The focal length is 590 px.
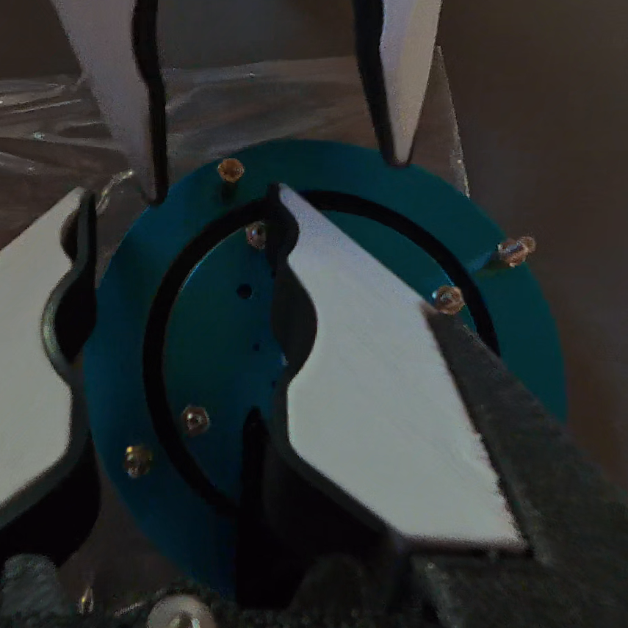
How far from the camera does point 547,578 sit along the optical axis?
0.069 meters

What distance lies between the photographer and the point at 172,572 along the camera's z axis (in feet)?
0.543

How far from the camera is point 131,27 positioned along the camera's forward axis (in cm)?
11.6

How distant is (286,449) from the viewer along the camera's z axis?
2.96 inches

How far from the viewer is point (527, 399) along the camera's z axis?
88mm

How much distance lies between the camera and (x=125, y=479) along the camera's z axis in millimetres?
143

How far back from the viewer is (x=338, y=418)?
80mm
